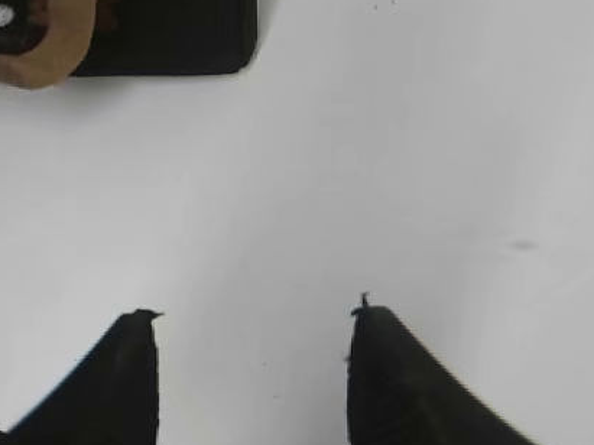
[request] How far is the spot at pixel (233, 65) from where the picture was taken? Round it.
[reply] 0.35 meters or so.
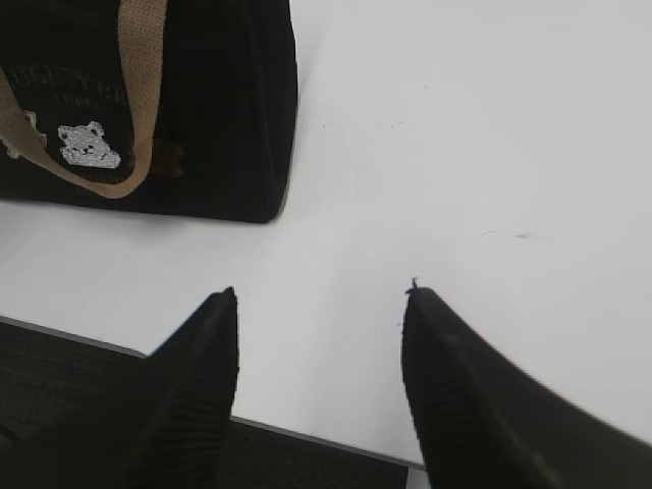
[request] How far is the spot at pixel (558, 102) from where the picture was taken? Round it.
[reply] 0.46 meters or so.
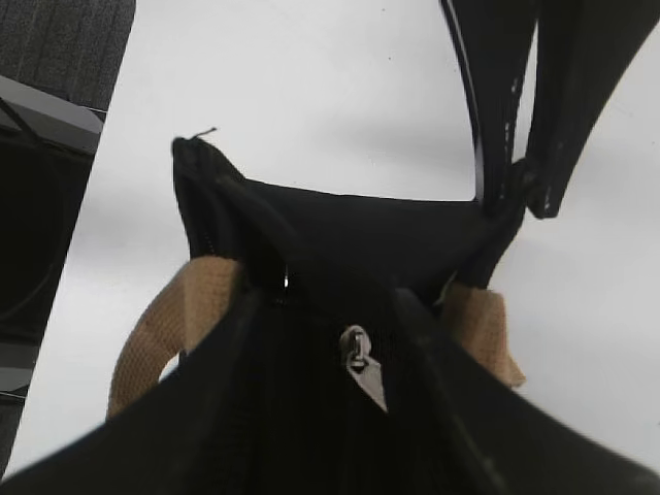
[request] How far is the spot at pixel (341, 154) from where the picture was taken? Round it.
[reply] 0.34 meters or so.
